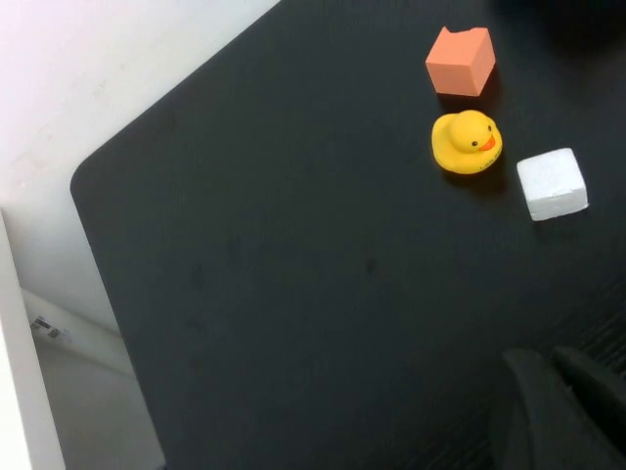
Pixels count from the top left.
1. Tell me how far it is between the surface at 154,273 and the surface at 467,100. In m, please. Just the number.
0.328
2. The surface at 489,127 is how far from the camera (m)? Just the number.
0.451
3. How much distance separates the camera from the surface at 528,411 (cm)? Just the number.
9.1
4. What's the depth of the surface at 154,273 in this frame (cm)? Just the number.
57.0
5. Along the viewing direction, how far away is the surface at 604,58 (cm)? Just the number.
47.5
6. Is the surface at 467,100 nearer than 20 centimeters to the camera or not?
no
